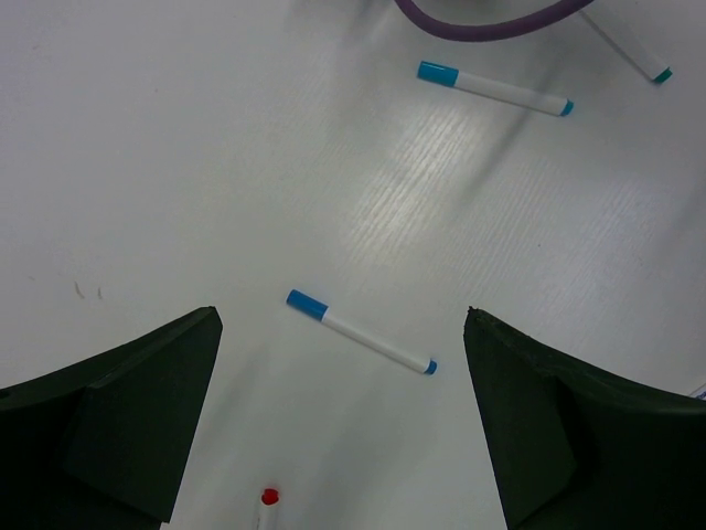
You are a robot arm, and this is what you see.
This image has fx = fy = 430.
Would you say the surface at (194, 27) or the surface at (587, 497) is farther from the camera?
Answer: the surface at (194, 27)
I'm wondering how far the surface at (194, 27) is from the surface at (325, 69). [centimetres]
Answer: around 11.0 cm
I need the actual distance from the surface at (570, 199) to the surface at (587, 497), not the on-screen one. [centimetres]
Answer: around 30.3 cm
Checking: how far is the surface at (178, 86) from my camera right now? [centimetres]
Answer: around 33.8 cm
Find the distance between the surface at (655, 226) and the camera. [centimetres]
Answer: around 33.1 cm
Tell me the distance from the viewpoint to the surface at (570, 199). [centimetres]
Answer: around 33.2 cm
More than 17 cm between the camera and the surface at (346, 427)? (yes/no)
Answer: yes
